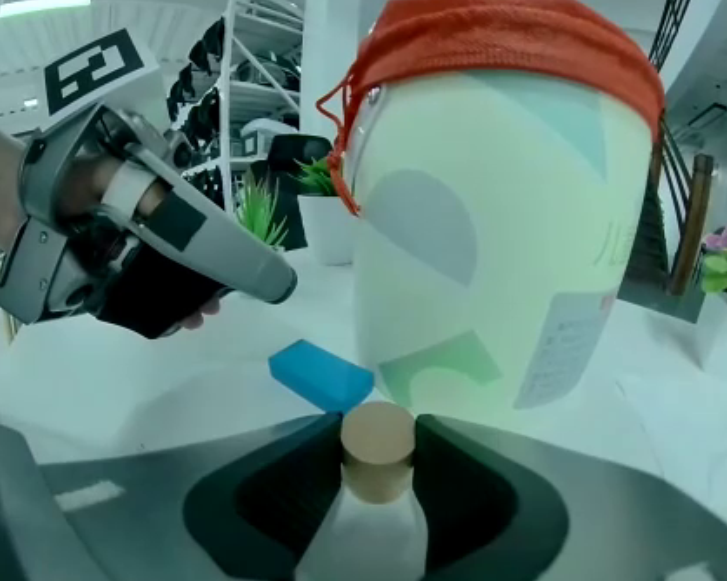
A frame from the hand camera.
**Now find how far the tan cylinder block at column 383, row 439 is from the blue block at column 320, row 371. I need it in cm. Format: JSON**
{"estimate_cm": 6}

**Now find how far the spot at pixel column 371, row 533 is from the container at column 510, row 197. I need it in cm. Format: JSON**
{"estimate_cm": 13}

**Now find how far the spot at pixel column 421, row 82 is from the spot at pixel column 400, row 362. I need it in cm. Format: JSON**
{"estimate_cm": 12}

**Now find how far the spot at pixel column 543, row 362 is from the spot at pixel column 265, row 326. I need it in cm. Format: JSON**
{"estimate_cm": 21}

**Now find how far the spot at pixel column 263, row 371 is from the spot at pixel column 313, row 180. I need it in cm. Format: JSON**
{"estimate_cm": 26}

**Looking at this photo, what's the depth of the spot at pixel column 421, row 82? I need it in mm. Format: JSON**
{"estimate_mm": 81}

